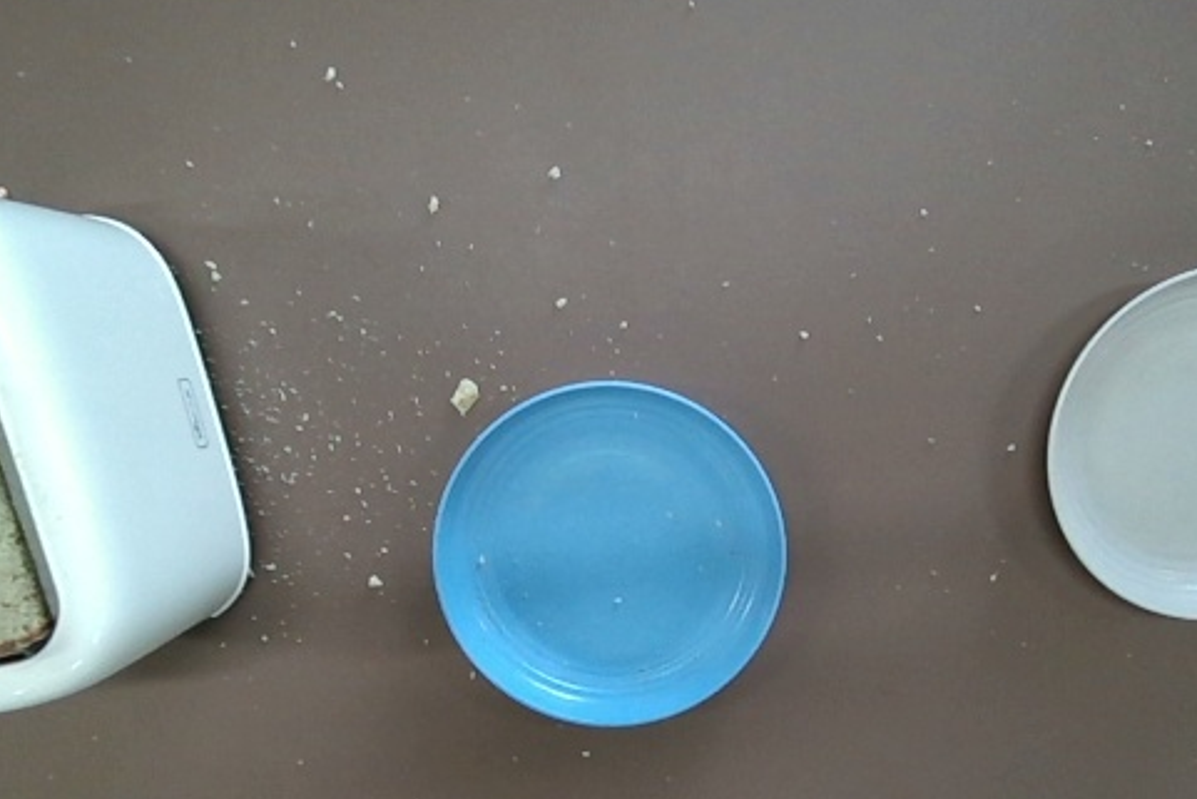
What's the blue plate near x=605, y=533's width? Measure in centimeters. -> The estimated width of the blue plate near x=605, y=533 is 19.7 centimeters.
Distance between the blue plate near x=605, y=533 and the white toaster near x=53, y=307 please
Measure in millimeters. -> The distance from the blue plate near x=605, y=533 to the white toaster near x=53, y=307 is 293 millimeters.
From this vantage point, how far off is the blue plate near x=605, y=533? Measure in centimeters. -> The distance between the lens and the blue plate near x=605, y=533 is 55.5 centimeters.
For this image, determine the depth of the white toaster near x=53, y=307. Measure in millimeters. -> The camera is separated from the white toaster near x=53, y=307 by 406 millimeters.
